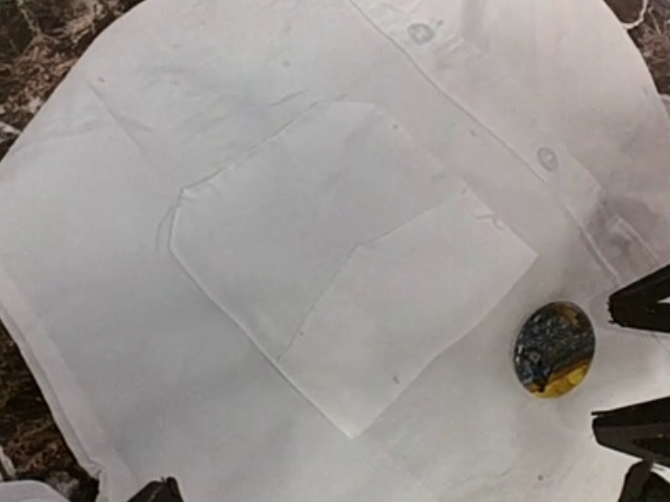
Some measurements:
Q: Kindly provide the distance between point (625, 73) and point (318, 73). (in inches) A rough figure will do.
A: 7 inches
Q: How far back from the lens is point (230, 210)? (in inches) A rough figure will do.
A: 8 inches
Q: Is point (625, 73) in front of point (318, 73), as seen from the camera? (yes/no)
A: No
